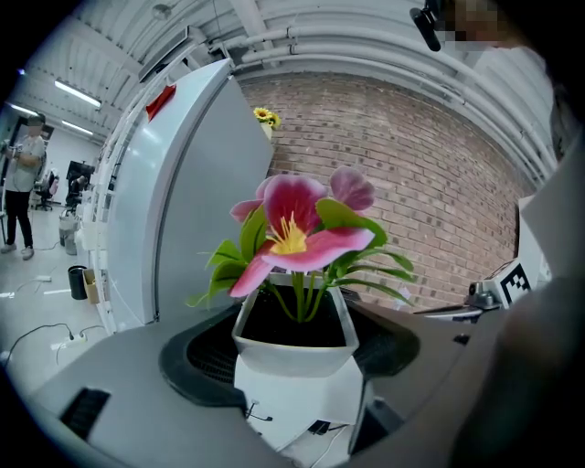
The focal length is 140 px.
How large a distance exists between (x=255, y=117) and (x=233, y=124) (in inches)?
6.21

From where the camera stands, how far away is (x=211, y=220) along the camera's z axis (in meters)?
0.456

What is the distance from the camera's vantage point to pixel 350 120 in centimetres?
72.8

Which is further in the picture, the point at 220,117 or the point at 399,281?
the point at 399,281

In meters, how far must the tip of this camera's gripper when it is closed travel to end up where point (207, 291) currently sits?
0.565

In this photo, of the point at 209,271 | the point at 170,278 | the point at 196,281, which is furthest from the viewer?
the point at 209,271

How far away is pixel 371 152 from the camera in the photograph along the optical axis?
0.695 m

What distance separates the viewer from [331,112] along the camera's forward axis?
2.488 ft

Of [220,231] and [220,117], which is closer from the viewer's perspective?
[220,117]

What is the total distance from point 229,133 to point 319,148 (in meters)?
0.562

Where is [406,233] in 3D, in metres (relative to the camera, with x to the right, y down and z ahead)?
(0.634, -0.004, 0.639)

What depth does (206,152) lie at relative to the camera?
346 mm

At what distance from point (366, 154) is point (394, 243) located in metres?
0.549

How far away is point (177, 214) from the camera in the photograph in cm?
32.1

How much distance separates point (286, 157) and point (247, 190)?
38.0 centimetres

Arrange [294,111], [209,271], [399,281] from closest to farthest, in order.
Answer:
[209,271] < [399,281] < [294,111]

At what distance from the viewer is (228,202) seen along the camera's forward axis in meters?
0.523

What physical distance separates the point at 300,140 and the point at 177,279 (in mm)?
972

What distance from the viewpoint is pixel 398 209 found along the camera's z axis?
2.144 ft

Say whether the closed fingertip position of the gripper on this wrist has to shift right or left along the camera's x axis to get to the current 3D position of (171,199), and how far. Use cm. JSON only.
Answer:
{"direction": "left", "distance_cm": 32.7}

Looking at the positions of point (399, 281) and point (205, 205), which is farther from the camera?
point (399, 281)

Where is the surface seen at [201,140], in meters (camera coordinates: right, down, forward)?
(-0.265, -0.275, 0.314)

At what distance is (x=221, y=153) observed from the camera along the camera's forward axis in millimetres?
404

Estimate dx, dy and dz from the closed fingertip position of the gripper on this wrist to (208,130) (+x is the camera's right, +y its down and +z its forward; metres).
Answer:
(-0.261, -0.370, 0.211)

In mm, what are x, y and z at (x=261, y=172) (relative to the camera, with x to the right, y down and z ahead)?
(-164, -334, 696)

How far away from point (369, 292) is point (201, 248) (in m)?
0.828

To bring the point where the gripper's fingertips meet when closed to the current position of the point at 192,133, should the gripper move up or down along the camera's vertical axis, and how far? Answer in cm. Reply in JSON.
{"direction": "up", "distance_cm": 32.9}
